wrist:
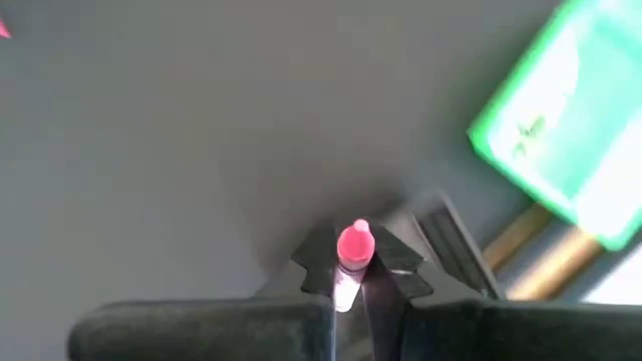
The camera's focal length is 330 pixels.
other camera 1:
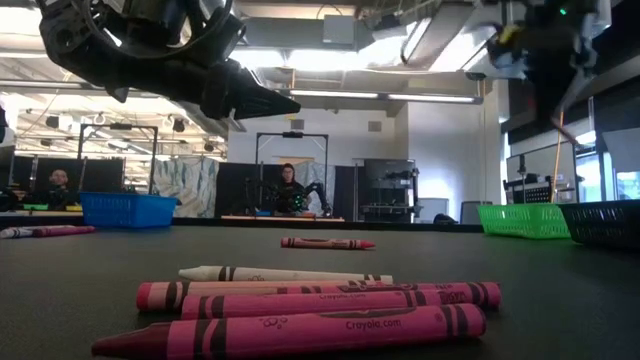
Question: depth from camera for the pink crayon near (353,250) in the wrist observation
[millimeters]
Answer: 87 millimetres

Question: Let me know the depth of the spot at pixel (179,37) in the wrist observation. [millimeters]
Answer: 239 millimetres

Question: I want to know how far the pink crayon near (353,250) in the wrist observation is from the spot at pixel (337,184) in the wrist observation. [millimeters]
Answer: 175 millimetres

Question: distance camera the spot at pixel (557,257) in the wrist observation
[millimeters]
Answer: 273 millimetres

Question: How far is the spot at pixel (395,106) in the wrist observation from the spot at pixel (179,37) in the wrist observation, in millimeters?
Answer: 172 millimetres

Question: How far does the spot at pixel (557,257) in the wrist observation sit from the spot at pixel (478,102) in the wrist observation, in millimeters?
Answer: 147 millimetres

